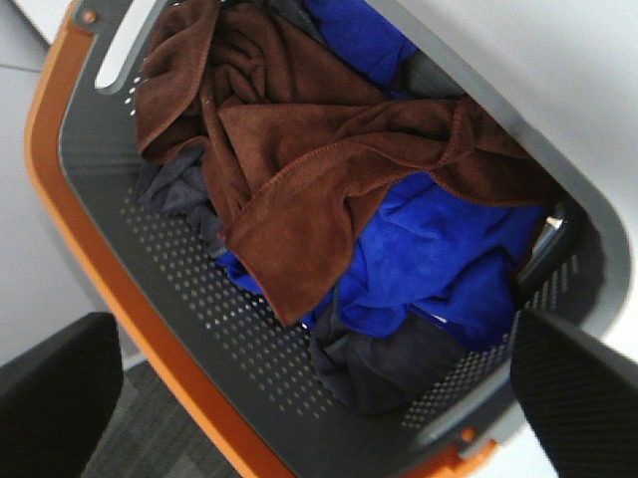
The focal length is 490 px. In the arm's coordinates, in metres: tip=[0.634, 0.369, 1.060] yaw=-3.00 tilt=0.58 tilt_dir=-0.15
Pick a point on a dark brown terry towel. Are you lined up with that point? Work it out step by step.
Dark brown terry towel: at (299, 169)
Where the gripper would land: (509, 205)
Offset right in the image ≈ -0.117 m
Offset up in the image ≈ 0.022 m
Image right, in the arm's axes = (cos(yaw), sin(yaw)) = (cos(-3.00), sin(-3.00)) = (-0.990, -0.141)
Image up, in the arm's axes = (-sin(yaw), cos(yaw)) = (0.141, -0.990)
Move = offset right × image right + offset up × image up = -0.117 × (-0.990, -0.141) + 0.022 × (0.141, -0.990) = (0.119, -0.005) m
Goal = tip + move = (0.634, 0.369) + (0.119, -0.005) = (0.753, 0.364) m
Distance to move = √(0.119² + (-0.005)²) = 0.119 m
Lined up (within 0.02 m)? 0.119 ≥ 0.02, so no
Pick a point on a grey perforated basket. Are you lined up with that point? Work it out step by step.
Grey perforated basket: at (179, 289)
Where the gripper would land: (509, 205)
Offset right in the image ≈ -0.227 m
Offset up in the image ≈ -0.082 m
Image right, in the arm's axes = (cos(yaw), sin(yaw)) = (cos(-3.00), sin(-3.00)) = (-0.990, -0.141)
Image up, in the arm's axes = (-sin(yaw), cos(yaw)) = (0.141, -0.990)
Move = offset right × image right + offset up × image up = -0.227 × (-0.990, -0.141) + (-0.082) × (0.141, -0.990) = (0.213, 0.113) m
Goal = tip + move = (0.634, 0.369) + (0.213, 0.113) = (0.847, 0.482) m
Distance to move = √(0.213² + 0.113²) = 0.241 m
Lined up (within 0.02 m)? 0.241 ≥ 0.02, so no
